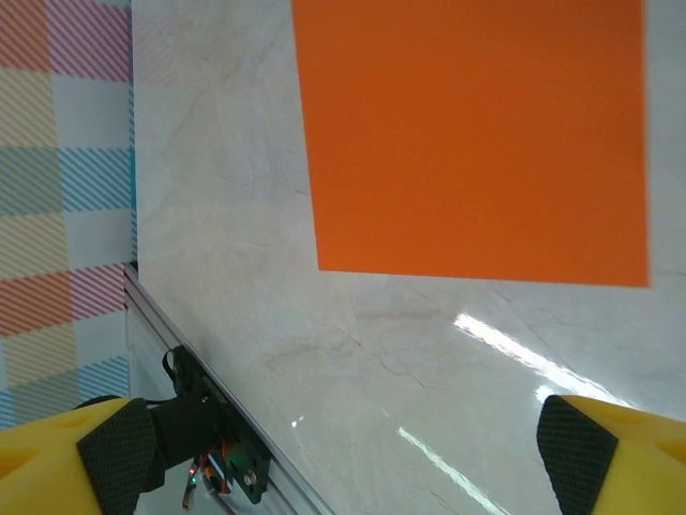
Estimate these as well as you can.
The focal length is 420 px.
What is the distance between the rail at (227, 393) and the sheet at (477, 134), measured point to point?
A. 5.3 cm
B. 10.0 cm
C. 19.1 cm
D. 36.3 cm
-> D
The surface at (169, 225) or the surface at (296, 229), farther from camera?
A. the surface at (296, 229)
B. the surface at (169, 225)
-> B
From the camera's point of view, which is nearer: the rail at (227, 393) or the surface at (65, 122)?
A. the rail at (227, 393)
B. the surface at (65, 122)
-> A
what depth is the sheet at (477, 134) at
A. 19.3 cm
B. 10.1 cm
C. 36.9 cm
-> A
Please report the distance between the lens and the surface at (440, 328).
A. 22.5 cm
B. 36.3 cm
C. 58.6 cm
-> A
